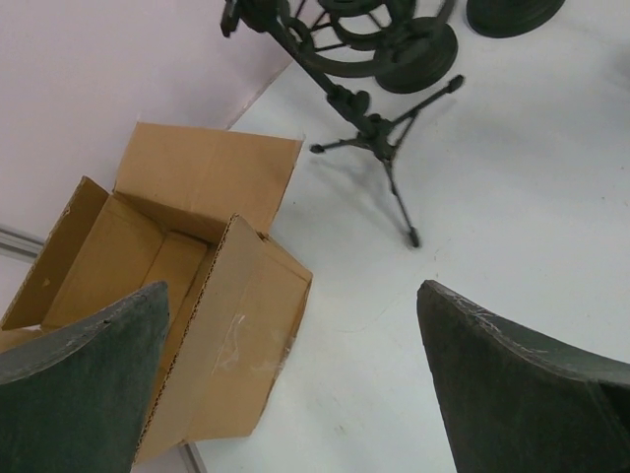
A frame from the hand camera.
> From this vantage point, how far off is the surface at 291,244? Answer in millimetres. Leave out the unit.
550
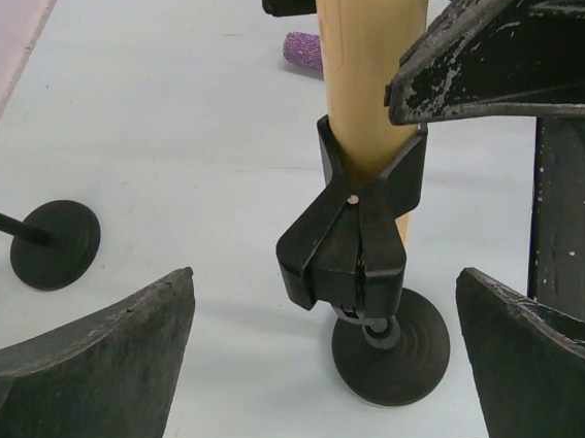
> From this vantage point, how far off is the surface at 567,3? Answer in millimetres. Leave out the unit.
90
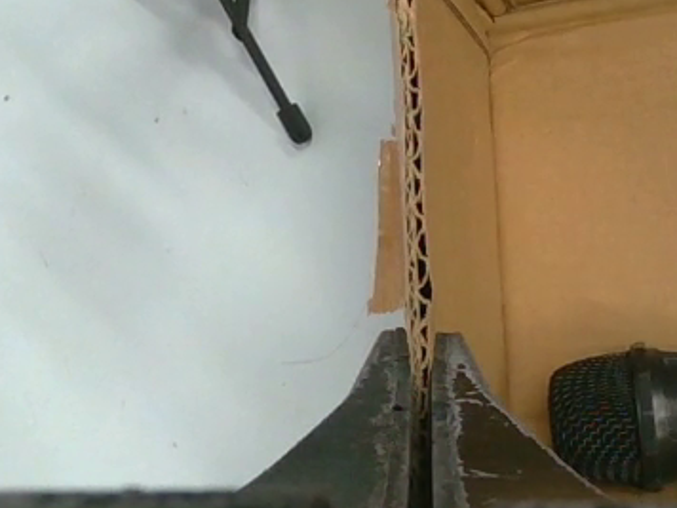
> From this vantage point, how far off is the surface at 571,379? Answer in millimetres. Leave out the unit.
280
